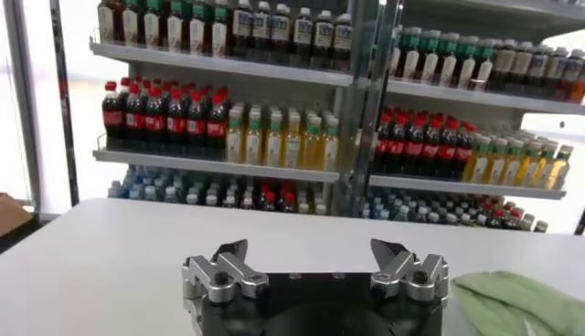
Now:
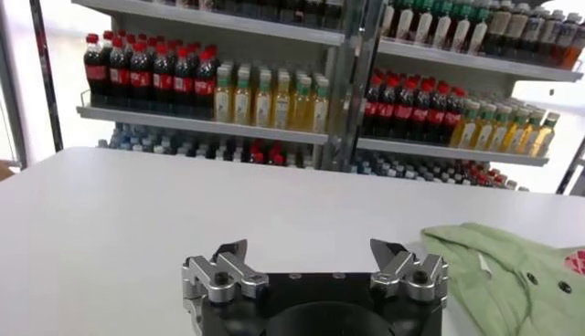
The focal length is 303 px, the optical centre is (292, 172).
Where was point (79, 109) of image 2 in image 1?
[94, 152]
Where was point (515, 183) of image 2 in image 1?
[532, 217]
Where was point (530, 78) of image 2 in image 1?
[537, 112]
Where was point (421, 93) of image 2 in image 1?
[431, 129]
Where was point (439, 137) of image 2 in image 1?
[451, 172]
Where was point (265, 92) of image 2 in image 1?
[276, 132]
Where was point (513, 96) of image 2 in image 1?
[522, 128]
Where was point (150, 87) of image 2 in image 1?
[164, 130]
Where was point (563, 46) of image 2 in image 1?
[570, 80]
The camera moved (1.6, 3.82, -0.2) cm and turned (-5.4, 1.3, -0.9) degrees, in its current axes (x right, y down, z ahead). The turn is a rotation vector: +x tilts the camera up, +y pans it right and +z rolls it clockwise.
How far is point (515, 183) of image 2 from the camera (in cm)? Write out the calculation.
In image 1: (532, 217)
Lens distortion: small
Corrected for the turn = (532, 217) rotated by (5.4, -1.3, 0.9) degrees = (518, 191)
Shift in y = 191 - 183 = 8 px, too small to triangulate
Estimated depth: about 136.8 cm
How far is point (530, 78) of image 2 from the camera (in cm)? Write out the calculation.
In image 1: (537, 112)
Lens distortion: small
Corrected for the turn = (537, 112) rotated by (5.4, -1.3, 0.9) degrees = (532, 87)
Shift in y = 87 - 78 = 9 px, too small to triangulate
Estimated depth: about 143.0 cm
